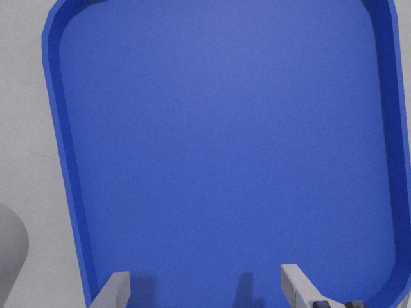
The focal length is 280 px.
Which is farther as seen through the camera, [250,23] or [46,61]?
[250,23]

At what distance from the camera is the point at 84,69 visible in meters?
0.21

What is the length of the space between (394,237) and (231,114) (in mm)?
169

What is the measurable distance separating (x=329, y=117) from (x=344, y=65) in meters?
0.04

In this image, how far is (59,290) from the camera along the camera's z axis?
8.89 inches

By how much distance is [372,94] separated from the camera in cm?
22.6

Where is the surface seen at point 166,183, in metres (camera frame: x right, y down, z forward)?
(-0.030, 0.023, 0.222)

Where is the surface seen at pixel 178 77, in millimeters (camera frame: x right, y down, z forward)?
(-20, -59, 217)

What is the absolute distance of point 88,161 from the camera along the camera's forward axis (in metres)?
0.22

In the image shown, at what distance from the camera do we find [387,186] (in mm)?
231

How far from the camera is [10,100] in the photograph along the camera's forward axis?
0.704 ft

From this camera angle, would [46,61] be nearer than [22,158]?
Yes

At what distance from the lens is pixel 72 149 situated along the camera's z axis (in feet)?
0.70

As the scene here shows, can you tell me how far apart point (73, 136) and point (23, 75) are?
59 mm

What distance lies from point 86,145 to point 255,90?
137mm

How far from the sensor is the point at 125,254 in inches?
8.80
